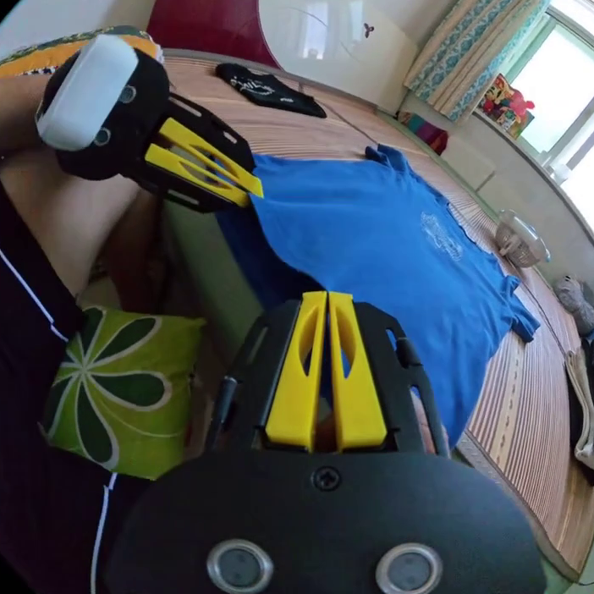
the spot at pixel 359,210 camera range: 510 mm.
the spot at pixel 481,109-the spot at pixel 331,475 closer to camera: The spot at pixel 331,475.
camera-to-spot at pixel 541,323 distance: 679 mm.
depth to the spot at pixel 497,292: 564 mm.
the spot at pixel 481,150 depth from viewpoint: 1608 mm.
